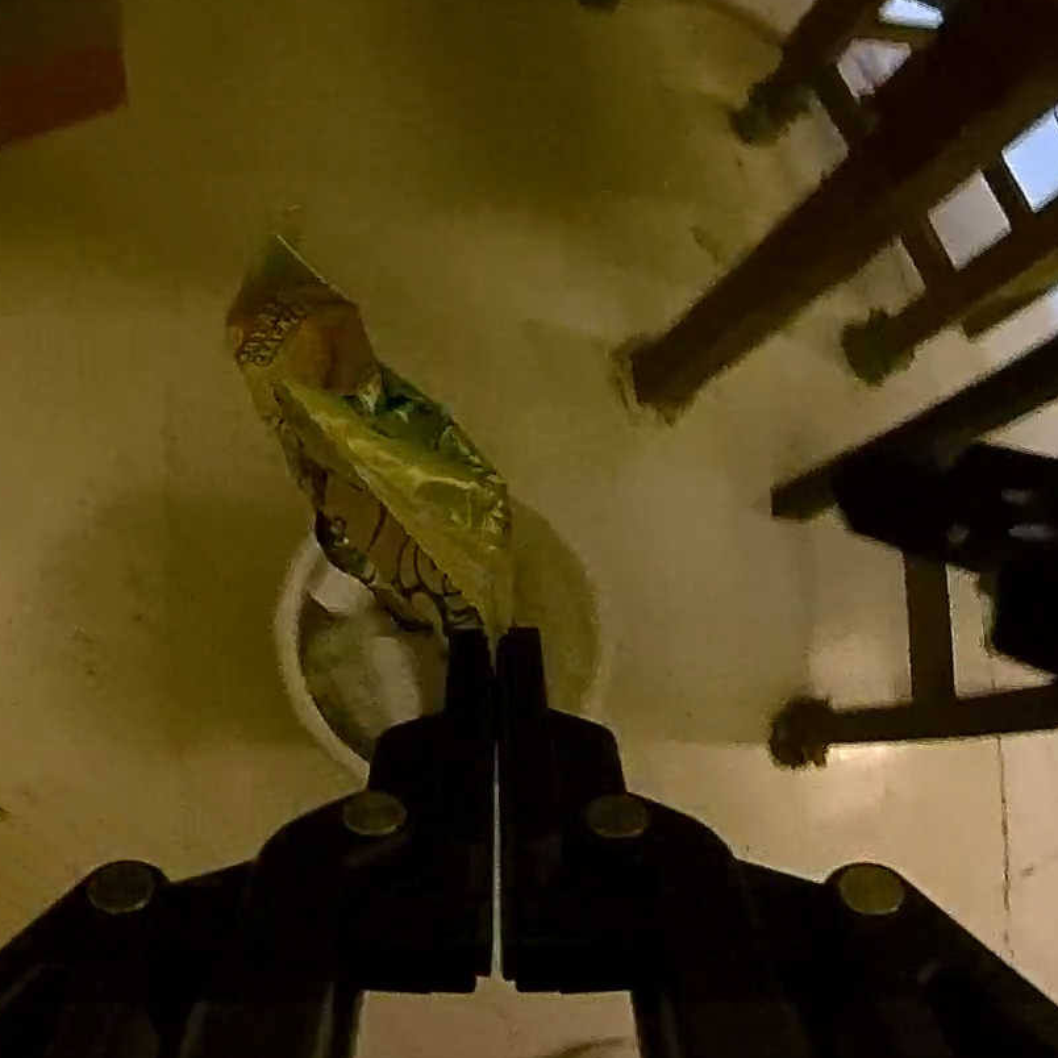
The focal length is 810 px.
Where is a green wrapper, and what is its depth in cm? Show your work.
Position in the image: (412, 508)
Edge pixels: (310, 500), (430, 398)
Size in pixels = √((430 − 310)² + (500 − 398)²) = 157 px
True size ≈ 2.3 cm
Depth = focal length × true size / size in pixels = 810 × 2.3 / 157 = 11.9 cm
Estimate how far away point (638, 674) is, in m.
0.587
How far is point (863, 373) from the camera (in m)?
0.748
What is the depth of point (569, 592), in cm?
44.0
